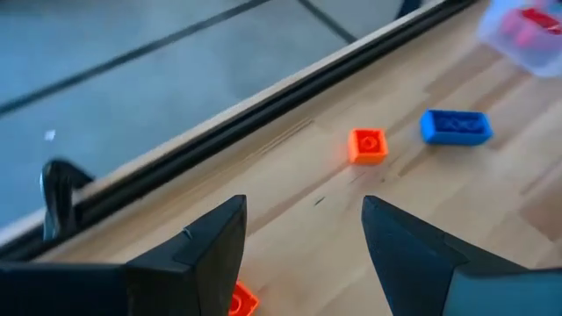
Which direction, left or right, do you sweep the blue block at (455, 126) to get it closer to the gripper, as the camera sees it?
left
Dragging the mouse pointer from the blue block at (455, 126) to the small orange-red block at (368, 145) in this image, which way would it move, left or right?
left
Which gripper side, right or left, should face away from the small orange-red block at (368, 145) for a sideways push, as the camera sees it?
left
